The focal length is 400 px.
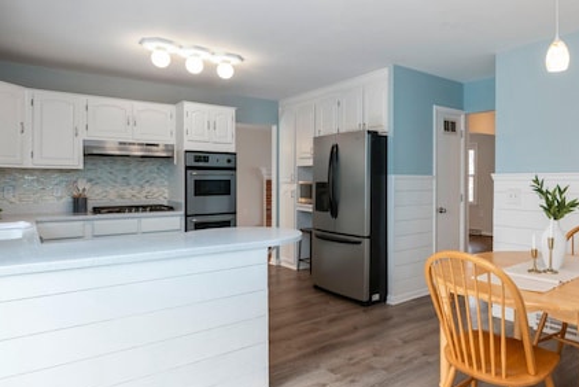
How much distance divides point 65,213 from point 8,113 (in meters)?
1.14

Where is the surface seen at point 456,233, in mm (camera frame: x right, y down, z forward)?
(2012, 485, 4619)

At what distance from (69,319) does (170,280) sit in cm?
44

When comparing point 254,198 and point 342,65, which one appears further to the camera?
point 254,198

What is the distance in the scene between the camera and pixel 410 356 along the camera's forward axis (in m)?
2.84

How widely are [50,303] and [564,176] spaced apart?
346cm

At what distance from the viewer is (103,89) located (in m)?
4.86

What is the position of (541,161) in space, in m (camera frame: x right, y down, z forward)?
(2.13, -0.27, 3.14)

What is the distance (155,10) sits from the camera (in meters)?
2.90

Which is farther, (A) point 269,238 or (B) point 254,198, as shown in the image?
(B) point 254,198

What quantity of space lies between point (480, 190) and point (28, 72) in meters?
8.16

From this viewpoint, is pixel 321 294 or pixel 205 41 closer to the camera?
pixel 205 41

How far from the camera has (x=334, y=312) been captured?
12.7ft

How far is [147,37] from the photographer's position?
3430mm

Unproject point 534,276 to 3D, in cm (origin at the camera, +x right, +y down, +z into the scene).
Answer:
(124, 42, 190)

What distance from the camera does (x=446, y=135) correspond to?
4.47 metres

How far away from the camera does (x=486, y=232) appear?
848cm

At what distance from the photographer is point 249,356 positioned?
2.37 meters

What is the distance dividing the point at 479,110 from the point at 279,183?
291 centimetres

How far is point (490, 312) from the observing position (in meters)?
1.72

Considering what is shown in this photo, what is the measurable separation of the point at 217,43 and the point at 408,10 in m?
1.67

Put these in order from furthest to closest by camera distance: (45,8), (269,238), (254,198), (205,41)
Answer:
(254,198) > (205,41) > (45,8) > (269,238)

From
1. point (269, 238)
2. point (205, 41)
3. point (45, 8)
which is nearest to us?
point (269, 238)
